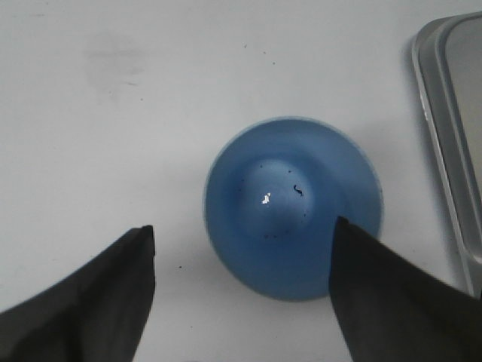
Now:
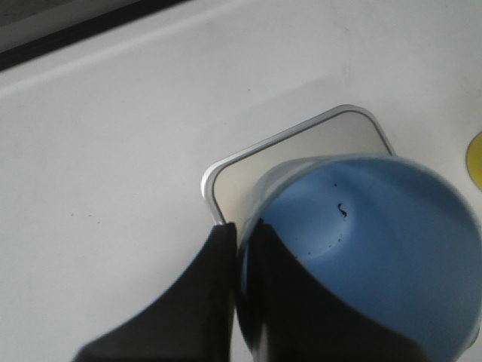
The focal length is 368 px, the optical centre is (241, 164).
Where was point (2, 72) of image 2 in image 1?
out of view
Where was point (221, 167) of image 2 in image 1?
[463, 17]
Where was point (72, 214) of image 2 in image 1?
[247, 45]
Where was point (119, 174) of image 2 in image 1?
[308, 12]
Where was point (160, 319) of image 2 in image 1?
on the gripper
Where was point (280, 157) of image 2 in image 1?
out of view
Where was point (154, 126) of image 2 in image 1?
out of view
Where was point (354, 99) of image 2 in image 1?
out of view
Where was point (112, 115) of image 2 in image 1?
out of view
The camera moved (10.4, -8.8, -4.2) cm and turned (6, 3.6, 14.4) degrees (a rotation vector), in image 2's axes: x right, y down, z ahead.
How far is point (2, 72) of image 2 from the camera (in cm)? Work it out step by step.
Match in image 1: out of view, so can't triangulate
Estimated depth ≈ 31.0 cm
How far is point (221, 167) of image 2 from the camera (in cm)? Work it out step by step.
Match in image 1: (463, 17)
Lens distortion: small
Corrected for the turn = (463, 17) rotated by (-6, -3.6, -14.4) degrees = (389, 20)
Parallax in x = 389 − 221 = 168 px
Pixels from centre = 389 − 241 = 148 px
Depth = (focal length × move right − pixels from centre × move ahead) / parallax = (368 × 10.4 − 148 × (-4.2)) / 168 = (3827.2 − (-621.6)) / 168 = 4448.8 / 168 = 26.5 cm
